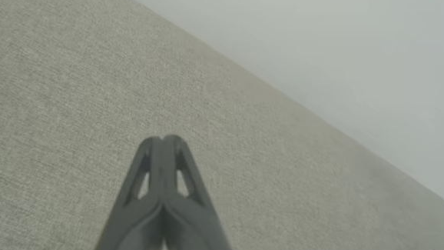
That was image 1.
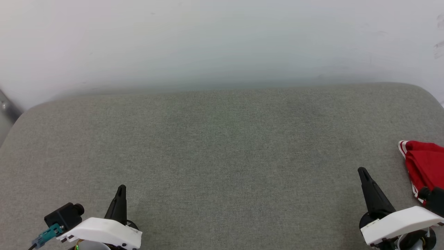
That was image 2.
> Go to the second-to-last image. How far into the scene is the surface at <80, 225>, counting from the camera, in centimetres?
The depth is 19.7 centimetres.
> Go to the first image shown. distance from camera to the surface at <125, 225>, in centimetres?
Looks like 7.4 centimetres.
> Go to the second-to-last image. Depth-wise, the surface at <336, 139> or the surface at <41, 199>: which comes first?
Pretty sure it's the surface at <41, 199>.
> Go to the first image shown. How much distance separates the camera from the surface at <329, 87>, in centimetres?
71.9 centimetres, roughly.
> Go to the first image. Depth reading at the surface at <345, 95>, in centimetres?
The depth is 73.1 centimetres.
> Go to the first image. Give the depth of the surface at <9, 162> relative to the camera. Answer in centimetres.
Close to 19.2 centimetres.
